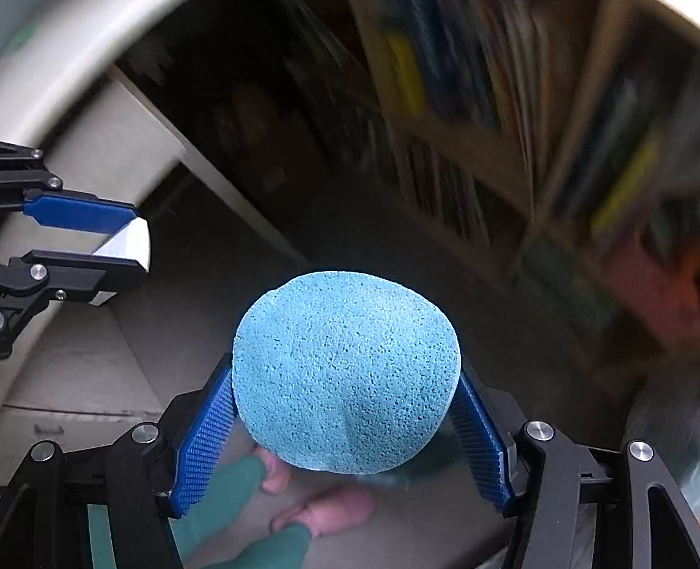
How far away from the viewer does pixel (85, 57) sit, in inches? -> 7.0 in
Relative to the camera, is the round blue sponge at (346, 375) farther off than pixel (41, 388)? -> no
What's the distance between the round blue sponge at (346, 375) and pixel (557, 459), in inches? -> 2.4 in
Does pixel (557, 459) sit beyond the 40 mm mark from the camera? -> yes
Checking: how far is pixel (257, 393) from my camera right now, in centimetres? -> 10.2 cm
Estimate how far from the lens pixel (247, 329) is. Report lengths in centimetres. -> 10.8 cm
